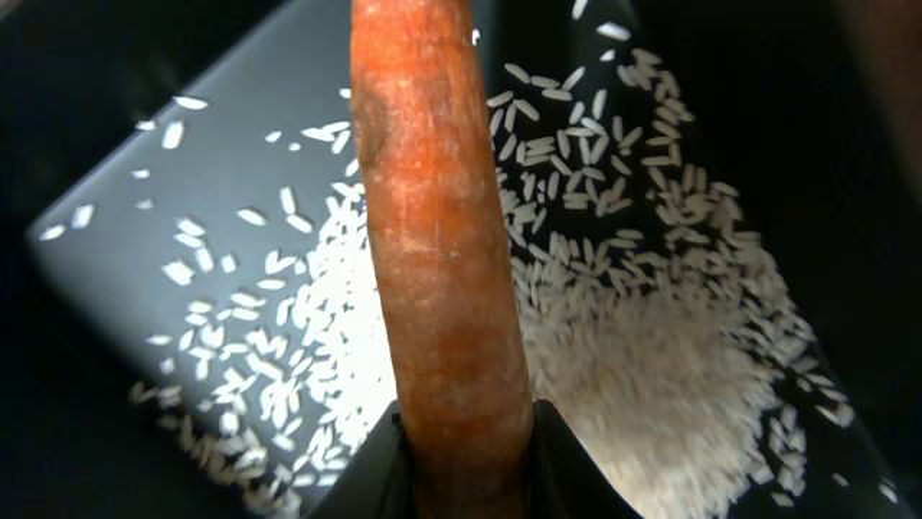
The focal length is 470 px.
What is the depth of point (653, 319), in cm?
12.9
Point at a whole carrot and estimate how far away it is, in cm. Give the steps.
Pixel: (440, 253)
Edges: (376, 268), (505, 248)
Size in the image = sqrt((505 - 376)^2 + (268 - 248)^2) = 131 px
Physical size ≈ 1.9 cm
Distance = focal length * physical size / size in the image = 470 * 1.9 / 131 = 6.8 cm
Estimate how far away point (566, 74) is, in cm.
11.0
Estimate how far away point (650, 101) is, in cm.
11.2
